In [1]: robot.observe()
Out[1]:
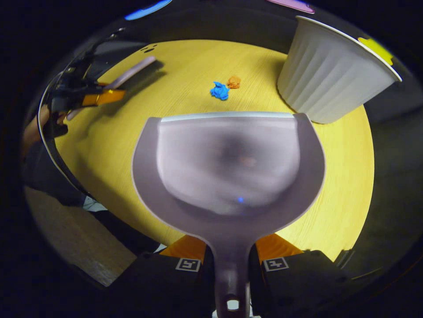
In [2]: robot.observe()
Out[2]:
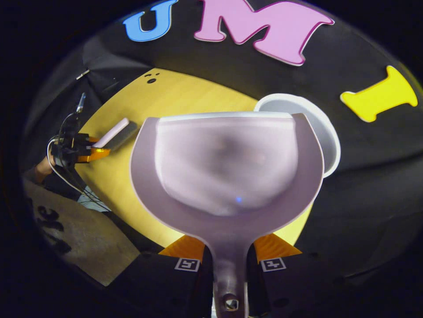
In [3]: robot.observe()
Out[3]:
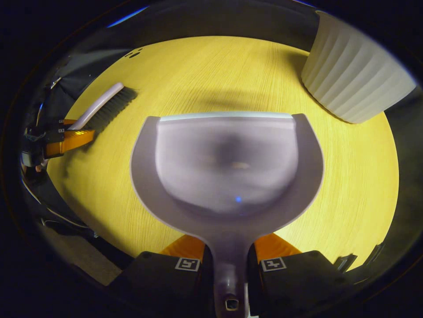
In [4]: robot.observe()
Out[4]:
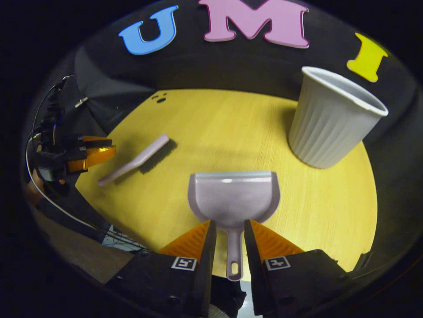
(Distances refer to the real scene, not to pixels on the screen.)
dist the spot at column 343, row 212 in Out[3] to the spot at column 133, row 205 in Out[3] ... 15 in.
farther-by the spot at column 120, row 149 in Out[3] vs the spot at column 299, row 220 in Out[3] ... 3 in.
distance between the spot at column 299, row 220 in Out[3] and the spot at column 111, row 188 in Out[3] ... 13 in.
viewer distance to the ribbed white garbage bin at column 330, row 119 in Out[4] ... 5 in.
